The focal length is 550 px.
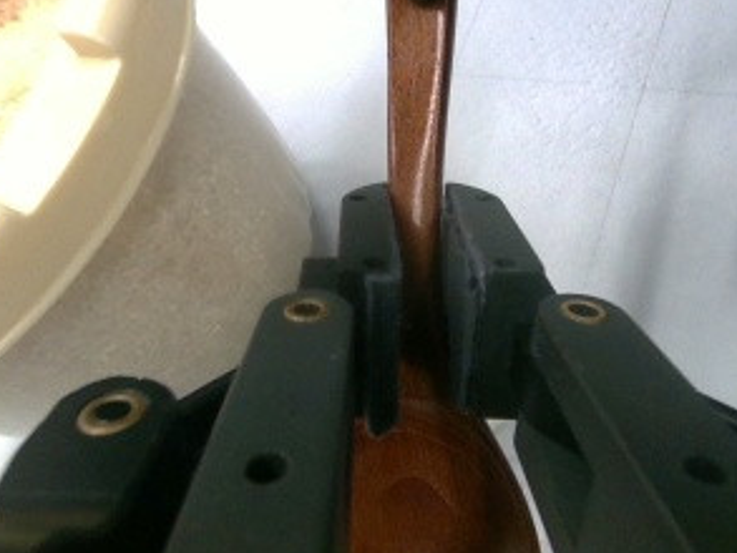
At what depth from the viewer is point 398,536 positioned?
0.093 metres

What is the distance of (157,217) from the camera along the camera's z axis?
157mm

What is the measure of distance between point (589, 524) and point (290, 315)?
0.157 ft

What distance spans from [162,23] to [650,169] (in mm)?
190

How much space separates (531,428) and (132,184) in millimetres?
107

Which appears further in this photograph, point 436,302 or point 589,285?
point 589,285

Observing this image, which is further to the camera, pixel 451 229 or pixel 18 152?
pixel 18 152

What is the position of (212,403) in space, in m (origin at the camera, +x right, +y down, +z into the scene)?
(-0.022, 0.018, 0.076)

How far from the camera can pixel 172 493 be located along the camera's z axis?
65mm

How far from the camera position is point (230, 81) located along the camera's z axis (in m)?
0.201

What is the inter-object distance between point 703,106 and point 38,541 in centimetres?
26.4

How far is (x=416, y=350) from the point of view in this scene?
0.104 meters

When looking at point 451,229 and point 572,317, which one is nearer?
point 572,317

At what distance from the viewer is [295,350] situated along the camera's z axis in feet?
0.239

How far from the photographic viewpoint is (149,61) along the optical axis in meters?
0.135

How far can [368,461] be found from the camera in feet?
0.320

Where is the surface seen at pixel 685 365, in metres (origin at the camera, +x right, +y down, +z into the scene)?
(0.113, 0.032, 0.191)

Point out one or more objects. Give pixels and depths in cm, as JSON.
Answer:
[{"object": "brown wooden spoon", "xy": [421, 169], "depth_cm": 10.2}]
